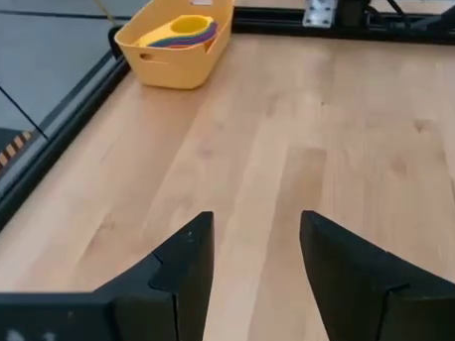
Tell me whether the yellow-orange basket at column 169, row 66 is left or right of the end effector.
left
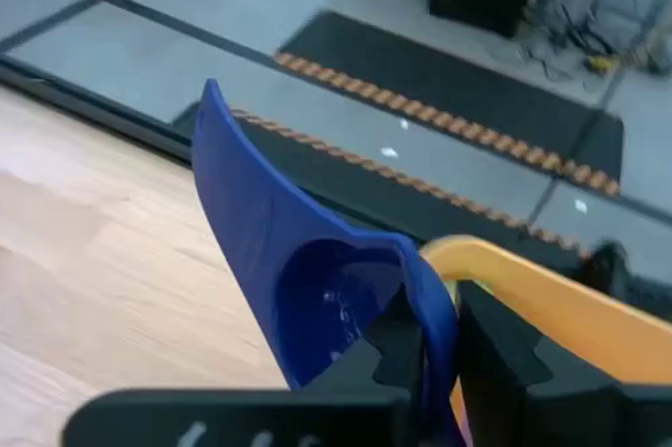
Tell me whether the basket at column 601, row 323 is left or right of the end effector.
right
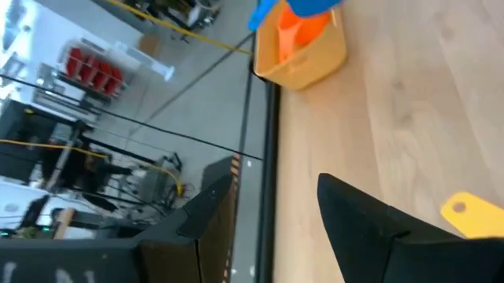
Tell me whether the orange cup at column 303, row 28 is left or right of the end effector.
right
